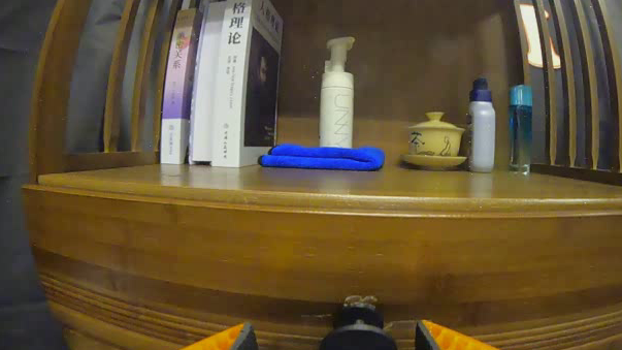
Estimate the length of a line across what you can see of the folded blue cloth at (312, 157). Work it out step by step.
Actual size: about 14.1 cm
Edges: (263, 155), (384, 160)
Apparent size = sqrt((384 - 263)^2 + (160 - 155)^2) = 121 px
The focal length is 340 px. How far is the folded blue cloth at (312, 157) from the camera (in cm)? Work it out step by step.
Depth = focal length * actual size / apparent size = 340 * 14.1 / 121 = 39.6 cm
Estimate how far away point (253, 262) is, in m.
0.182
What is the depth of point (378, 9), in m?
0.500
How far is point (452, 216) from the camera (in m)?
0.170
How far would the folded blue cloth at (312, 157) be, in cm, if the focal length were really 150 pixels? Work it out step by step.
Depth = focal length * actual size / apparent size = 150 * 14.1 / 121 = 17.5 cm
